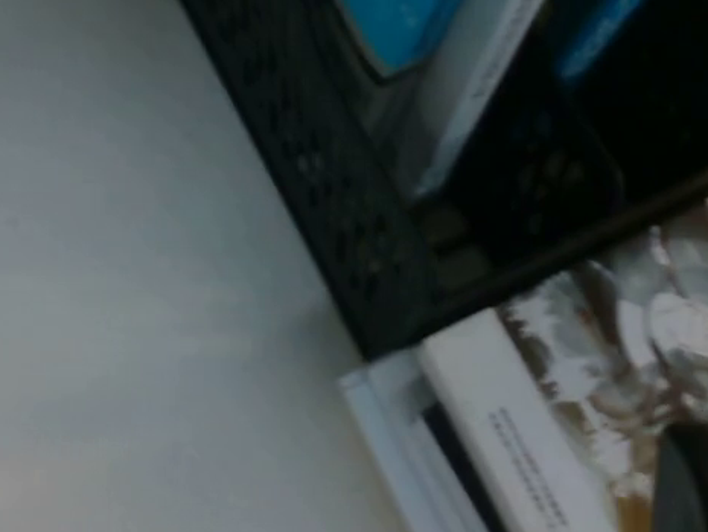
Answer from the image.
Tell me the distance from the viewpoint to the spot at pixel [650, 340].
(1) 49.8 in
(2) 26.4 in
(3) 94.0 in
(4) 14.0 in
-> 4
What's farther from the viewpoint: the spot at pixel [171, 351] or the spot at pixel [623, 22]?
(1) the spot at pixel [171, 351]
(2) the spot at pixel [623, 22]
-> 1
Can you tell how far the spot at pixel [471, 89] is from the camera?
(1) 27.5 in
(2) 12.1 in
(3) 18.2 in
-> 2
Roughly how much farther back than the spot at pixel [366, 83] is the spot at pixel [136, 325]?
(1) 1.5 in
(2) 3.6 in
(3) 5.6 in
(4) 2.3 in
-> 4
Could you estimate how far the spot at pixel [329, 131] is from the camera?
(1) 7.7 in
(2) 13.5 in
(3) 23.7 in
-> 2
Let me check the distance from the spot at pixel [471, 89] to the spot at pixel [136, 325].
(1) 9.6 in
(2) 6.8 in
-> 2
